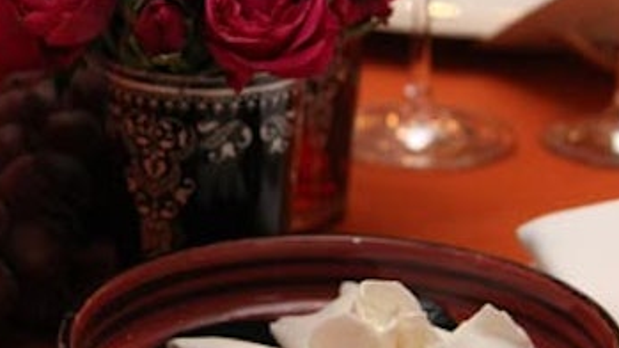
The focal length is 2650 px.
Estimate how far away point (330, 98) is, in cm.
96.2
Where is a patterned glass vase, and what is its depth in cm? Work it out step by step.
Position in the image: (204, 155)
Edges: (109, 116), (291, 192)
Size in the image = √((291 - 109)² + (192 - 116)²) = 197 px
Real size ≈ 6.5 cm
Depth = focal length · real size / size in the image = 2650 · 6.5 / 197 = 87.4 cm
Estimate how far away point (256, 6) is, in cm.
81.0
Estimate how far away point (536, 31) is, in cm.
115.1
